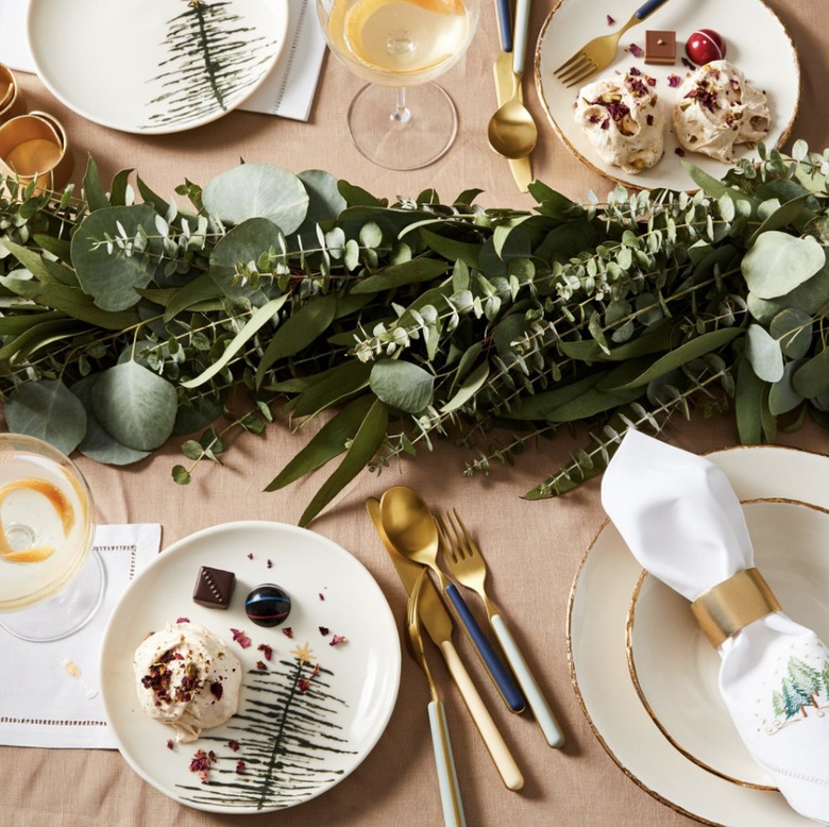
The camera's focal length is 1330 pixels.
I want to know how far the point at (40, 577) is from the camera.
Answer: ~0.933m
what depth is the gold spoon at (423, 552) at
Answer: ~0.976m
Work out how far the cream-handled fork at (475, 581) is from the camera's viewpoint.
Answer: ~0.973m
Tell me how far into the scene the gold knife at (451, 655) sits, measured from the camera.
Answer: ~0.952m
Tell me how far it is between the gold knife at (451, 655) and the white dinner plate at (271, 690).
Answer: ~0.130m
